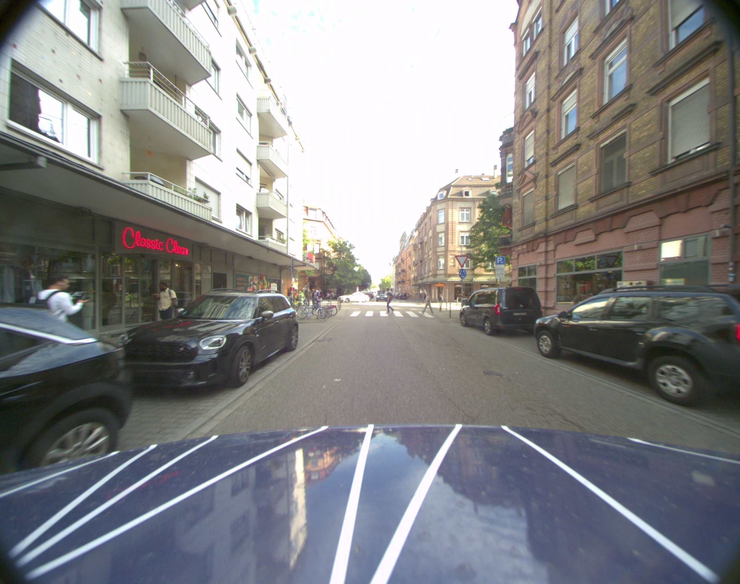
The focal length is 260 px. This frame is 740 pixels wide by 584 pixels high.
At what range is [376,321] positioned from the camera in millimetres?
14679

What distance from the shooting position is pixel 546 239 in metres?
13.4

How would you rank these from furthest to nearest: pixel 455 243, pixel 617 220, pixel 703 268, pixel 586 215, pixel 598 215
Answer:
1. pixel 455 243
2. pixel 586 215
3. pixel 598 215
4. pixel 617 220
5. pixel 703 268

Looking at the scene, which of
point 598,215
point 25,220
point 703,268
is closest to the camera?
point 25,220

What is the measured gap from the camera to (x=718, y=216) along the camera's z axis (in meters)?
6.74

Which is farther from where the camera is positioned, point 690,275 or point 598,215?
point 598,215

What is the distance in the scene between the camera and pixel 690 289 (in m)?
7.46

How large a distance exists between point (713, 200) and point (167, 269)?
17.9m

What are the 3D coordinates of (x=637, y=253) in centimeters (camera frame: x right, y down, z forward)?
(894, -138, 873)

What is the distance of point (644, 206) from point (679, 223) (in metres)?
1.13

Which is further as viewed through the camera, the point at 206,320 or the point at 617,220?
the point at 617,220

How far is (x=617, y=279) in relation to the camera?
46.6 ft

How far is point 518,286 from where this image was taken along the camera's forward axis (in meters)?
16.1

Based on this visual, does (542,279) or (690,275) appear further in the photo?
(542,279)

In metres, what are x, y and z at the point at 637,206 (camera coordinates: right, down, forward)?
(8.90, -2.95, 8.70)

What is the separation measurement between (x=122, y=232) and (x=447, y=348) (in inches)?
399

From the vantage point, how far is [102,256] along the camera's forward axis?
296 inches

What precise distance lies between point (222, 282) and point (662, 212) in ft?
57.4

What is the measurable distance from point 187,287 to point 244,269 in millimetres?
4028

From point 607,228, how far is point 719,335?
8.92m

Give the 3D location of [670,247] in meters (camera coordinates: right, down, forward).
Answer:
(9.14, -1.44, 7.94)

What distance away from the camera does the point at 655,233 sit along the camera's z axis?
834 cm

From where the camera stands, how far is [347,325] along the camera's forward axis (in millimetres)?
13076
